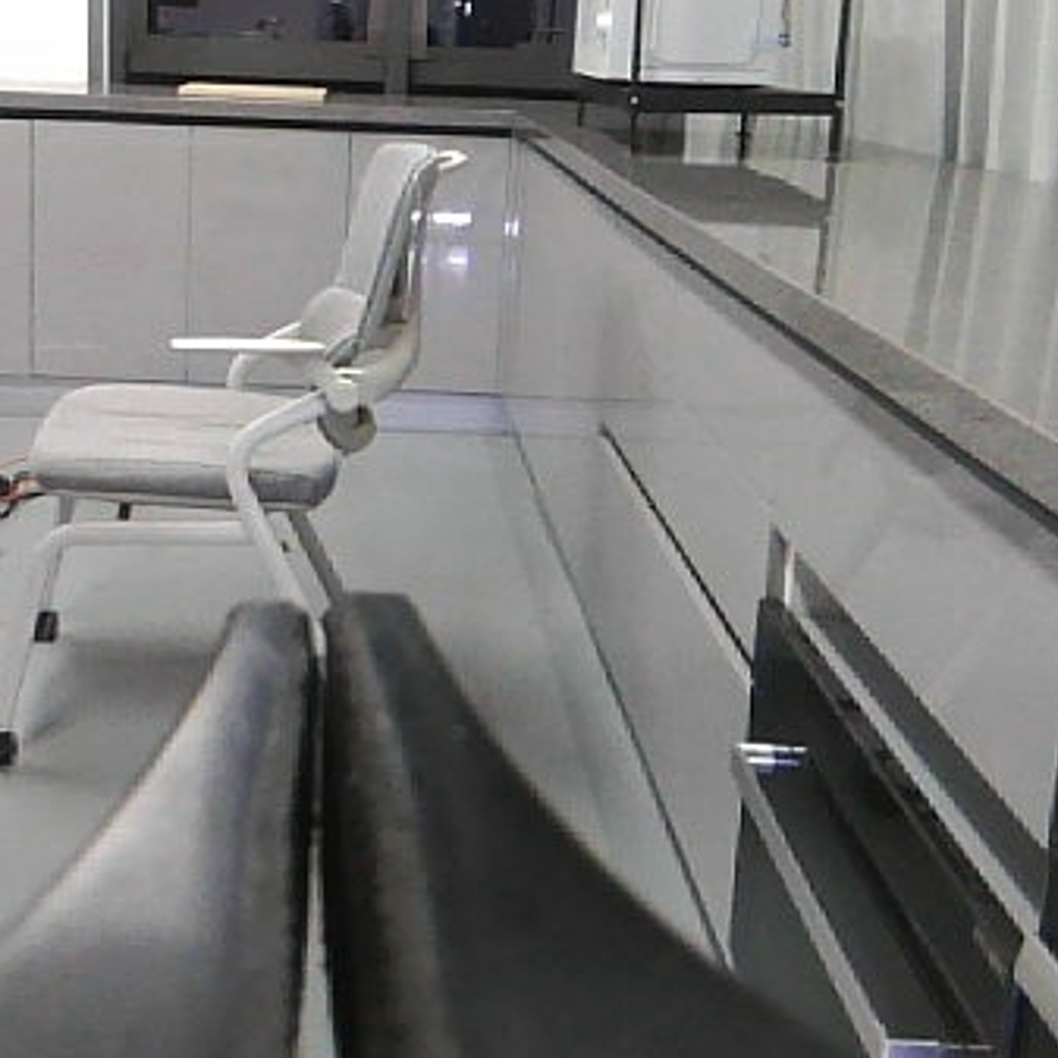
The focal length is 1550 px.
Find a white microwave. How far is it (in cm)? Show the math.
Position in the image: (711, 17)
Edges: (579, 12), (783, 12)
Size in the image = 783 - 579 = 204 px
Actual size: about 37.4 cm
Distance from the camera = focal length * actual size / size in the image = 1550 * 37.4 / 204 = 284.2 cm
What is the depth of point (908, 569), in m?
1.08
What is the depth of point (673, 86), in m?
2.62
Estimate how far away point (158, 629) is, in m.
2.63
